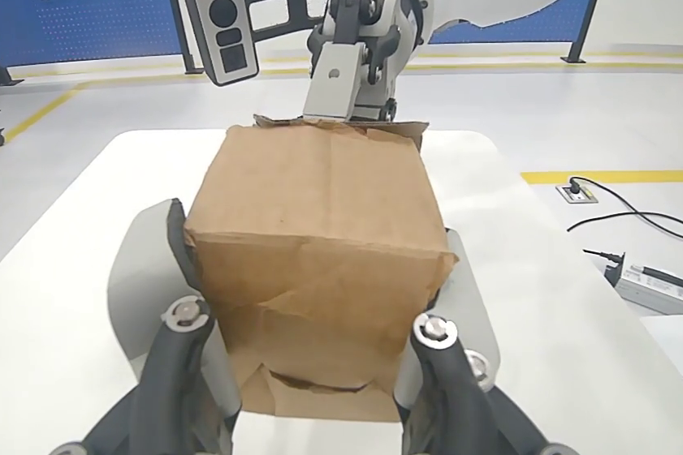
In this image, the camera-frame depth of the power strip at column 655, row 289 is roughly 102 centimetres.
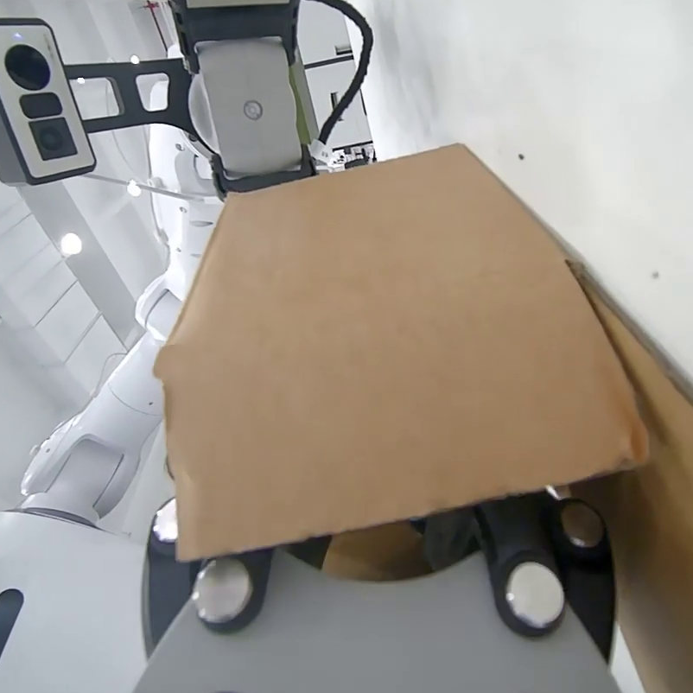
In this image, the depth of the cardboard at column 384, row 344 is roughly 7 centimetres.
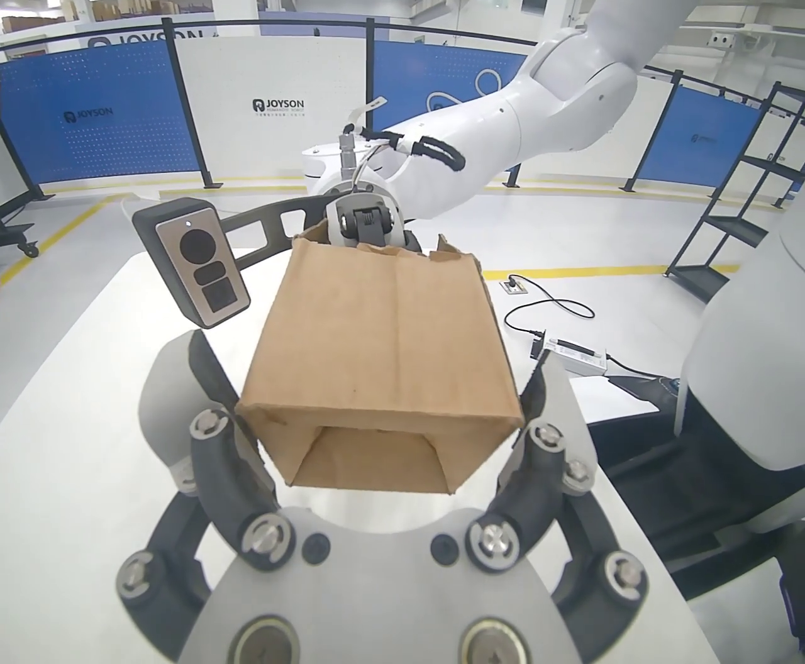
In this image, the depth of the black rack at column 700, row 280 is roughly 173 centimetres.
